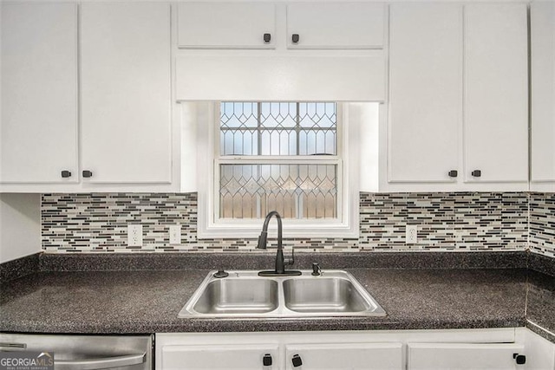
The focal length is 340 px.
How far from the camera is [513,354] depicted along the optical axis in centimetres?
129

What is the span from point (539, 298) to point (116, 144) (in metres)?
2.03

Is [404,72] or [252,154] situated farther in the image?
[252,154]

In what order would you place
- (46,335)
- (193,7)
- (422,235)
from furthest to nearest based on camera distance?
(422,235) → (193,7) → (46,335)

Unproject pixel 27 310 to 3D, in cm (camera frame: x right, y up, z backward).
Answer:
(-99, -50, -135)

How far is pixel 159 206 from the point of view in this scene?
6.43 feet

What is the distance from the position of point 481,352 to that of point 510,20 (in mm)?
1539

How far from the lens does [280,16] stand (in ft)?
5.44

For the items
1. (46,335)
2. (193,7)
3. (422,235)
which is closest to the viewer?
(46,335)

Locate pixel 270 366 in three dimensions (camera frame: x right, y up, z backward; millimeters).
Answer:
(-28, -682, -1281)

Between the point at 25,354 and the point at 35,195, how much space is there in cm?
96

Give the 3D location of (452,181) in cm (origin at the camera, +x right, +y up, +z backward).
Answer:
(86, 2, -168)

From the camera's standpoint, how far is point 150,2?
1643 mm

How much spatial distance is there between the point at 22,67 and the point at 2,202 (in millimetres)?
674

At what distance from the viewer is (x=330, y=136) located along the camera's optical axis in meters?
2.09

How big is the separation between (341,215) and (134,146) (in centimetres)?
121

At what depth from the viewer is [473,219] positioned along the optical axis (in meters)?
2.00

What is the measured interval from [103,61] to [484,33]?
1848mm

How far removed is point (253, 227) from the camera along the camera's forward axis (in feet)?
6.53

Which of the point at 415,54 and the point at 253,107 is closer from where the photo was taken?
the point at 415,54

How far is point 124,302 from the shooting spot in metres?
1.43

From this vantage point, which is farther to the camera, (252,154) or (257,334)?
(252,154)

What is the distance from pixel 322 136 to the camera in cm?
209
